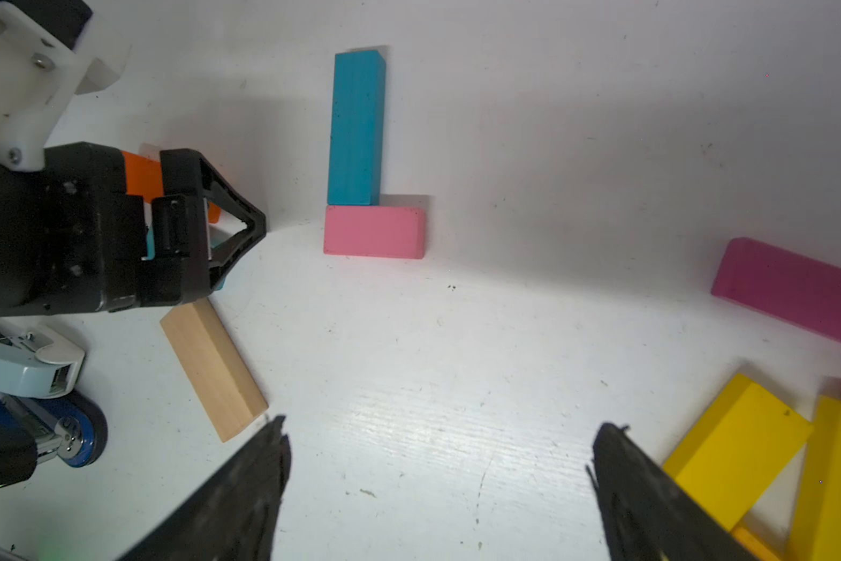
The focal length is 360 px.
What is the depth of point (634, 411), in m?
0.189
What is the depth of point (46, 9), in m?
0.151
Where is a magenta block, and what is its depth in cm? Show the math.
Position in the image: (805, 291)
Edge pixels: (792, 323), (814, 260)
Apparent size = sqrt((814 - 792)**2 + (323 - 260)**2) = 67 px
Actual size ~ 2.9 cm
Distance = focal length * actual size / apparent size = 360 * 2.9 / 67 = 15.6 cm
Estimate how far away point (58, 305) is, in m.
0.151
